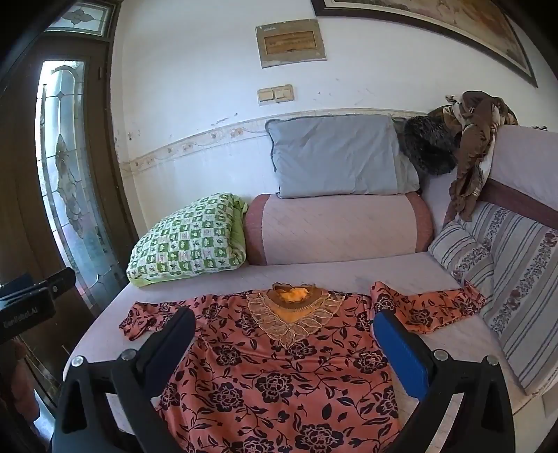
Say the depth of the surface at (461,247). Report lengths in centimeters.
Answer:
56.0 cm
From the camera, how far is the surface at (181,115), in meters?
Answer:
0.952 m
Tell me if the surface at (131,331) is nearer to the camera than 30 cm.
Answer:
no
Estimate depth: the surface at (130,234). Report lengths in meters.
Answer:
1.155 m
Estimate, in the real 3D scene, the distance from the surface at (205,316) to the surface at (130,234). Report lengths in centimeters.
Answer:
101.9 cm
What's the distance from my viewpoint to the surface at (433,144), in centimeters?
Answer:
69.6 cm
